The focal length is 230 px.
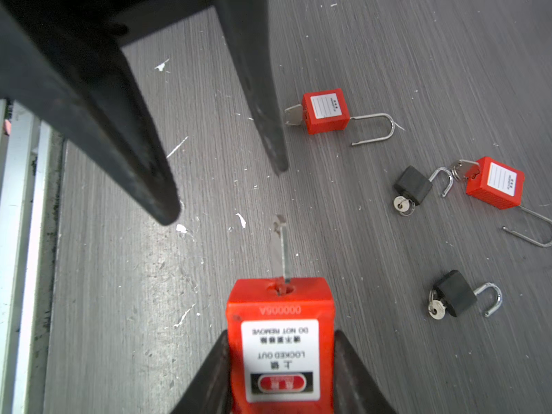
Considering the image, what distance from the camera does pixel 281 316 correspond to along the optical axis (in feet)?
0.26

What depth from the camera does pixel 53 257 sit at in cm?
23.4

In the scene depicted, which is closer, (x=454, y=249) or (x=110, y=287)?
(x=110, y=287)

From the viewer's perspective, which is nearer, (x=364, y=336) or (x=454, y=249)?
(x=364, y=336)

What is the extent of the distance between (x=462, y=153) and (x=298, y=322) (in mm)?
305

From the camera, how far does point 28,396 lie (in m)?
0.20

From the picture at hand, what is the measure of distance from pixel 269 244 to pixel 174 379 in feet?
0.45

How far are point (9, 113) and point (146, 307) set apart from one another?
0.26 meters

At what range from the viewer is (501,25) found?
329mm

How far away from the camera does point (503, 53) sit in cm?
31.5

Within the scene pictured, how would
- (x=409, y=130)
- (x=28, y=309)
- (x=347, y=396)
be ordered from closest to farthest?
(x=347, y=396), (x=28, y=309), (x=409, y=130)

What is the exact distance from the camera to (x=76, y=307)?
0.707ft

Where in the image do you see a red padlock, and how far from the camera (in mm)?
[281, 344], 81 mm

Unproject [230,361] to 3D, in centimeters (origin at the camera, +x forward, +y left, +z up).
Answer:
(7.9, 1.5, -5.0)

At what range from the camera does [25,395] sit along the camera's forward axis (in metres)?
0.20

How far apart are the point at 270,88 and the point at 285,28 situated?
304 millimetres

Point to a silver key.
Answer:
(281, 251)

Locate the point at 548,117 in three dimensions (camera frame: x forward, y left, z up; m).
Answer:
(0.292, -0.351, 0.108)

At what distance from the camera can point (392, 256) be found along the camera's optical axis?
238 millimetres
